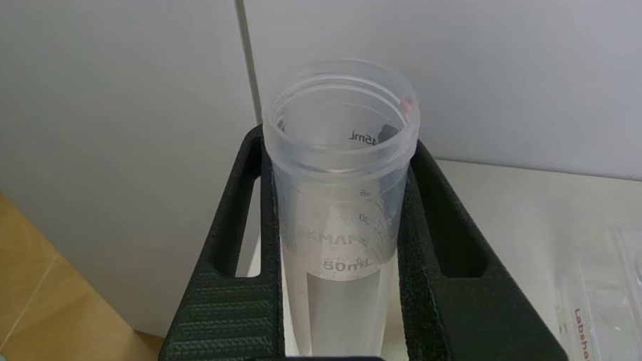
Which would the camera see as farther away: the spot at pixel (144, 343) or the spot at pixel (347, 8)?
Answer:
The spot at pixel (144, 343).
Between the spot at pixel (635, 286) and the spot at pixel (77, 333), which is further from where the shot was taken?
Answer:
The spot at pixel (77, 333).
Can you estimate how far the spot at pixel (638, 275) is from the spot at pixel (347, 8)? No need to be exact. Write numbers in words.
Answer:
Twenty-five centimetres.
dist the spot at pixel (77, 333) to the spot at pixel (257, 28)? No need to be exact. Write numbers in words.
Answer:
One hundred eight centimetres.
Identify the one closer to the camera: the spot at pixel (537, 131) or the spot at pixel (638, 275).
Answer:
The spot at pixel (638, 275).
